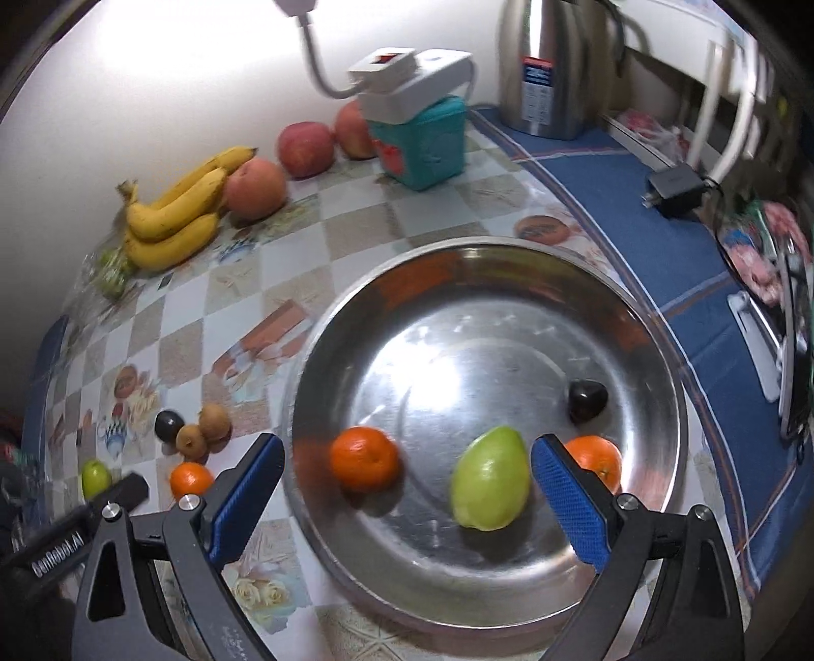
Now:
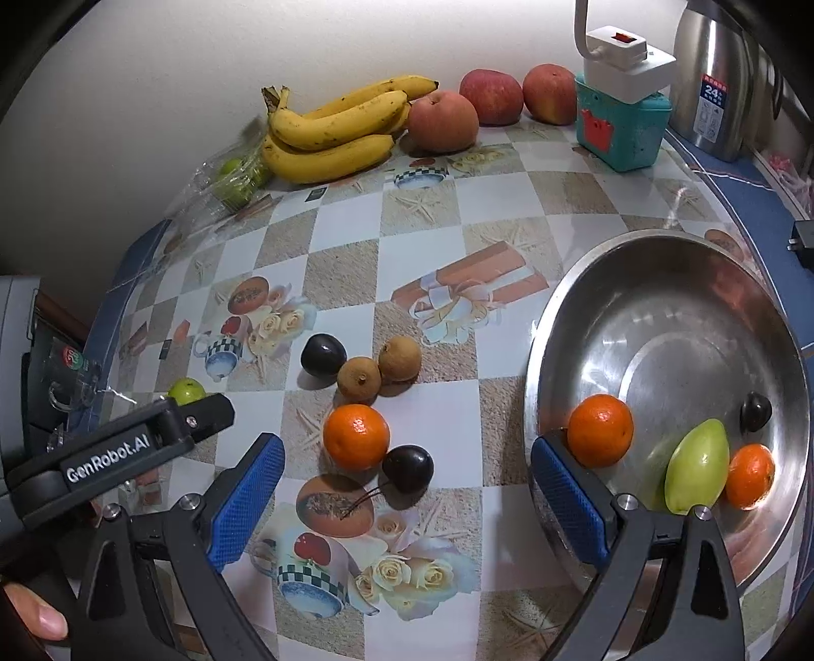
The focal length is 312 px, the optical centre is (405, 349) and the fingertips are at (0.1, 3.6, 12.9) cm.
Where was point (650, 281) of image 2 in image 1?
[432, 296]
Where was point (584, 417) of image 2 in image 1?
[336, 450]
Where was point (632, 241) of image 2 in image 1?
[394, 267]
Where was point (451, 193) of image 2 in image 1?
[256, 262]
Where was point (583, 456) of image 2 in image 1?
[347, 485]
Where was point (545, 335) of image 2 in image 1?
[296, 384]
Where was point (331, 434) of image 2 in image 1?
[174, 488]
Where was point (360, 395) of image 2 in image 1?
[192, 455]
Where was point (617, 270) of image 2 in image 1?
[378, 300]
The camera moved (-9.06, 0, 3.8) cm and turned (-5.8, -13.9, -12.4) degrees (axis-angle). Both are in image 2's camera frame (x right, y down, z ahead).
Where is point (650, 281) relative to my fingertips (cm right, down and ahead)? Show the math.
Match in image 1: (432, 296)
Lens distortion: too large to triangulate
Depth by eye ≈ 15.7 cm
Right of the camera ≈ 16.4 cm
Down from the camera ≈ -4.6 cm
From the fingertips = (right, down, depth) - fingertips = (16.4, -4.6, 15.7) - (0.1, 3.6, 12.9) = (16.3, -8.2, 2.8) cm
Between the fingers? no
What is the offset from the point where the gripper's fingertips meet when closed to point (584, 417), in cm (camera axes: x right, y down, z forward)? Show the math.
Match in image 1: (336, 450)
Lens distortion: too large to triangulate
Depth by eye ≈ 12.6 cm
Right of the camera ≈ 8.4 cm
Down from the camera ≈ 3.2 cm
From the fingertips = (right, down, depth) - fingertips = (8.4, 3.2, 12.6) - (0.1, 3.6, 12.9) = (8.3, -0.4, -0.3) cm
Between the fingers? no
